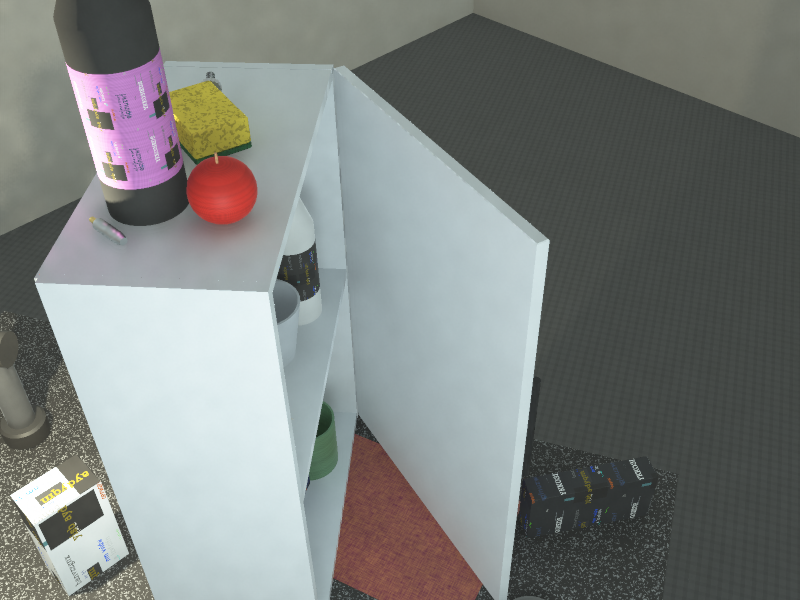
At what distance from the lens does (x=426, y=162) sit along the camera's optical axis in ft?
2.988

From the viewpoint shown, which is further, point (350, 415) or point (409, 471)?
point (350, 415)

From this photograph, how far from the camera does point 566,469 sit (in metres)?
1.349

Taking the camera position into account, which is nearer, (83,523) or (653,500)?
(83,523)

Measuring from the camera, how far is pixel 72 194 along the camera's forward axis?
3423mm

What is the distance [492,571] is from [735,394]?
5.654ft

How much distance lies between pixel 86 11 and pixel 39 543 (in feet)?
2.446

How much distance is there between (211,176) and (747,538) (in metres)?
1.966

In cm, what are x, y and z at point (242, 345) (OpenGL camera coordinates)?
(-13.8, -4.0, -78.3)

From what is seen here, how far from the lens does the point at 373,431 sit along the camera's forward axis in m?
1.395

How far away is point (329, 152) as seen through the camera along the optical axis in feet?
3.618

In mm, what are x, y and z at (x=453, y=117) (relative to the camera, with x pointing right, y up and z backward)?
(231, 788, -3861)

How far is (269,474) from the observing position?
0.904 metres

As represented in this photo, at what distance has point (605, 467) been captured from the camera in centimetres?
124.0

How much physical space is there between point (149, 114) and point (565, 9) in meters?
3.814

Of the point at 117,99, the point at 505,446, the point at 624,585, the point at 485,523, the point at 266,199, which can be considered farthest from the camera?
the point at 624,585

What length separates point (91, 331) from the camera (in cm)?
78.6
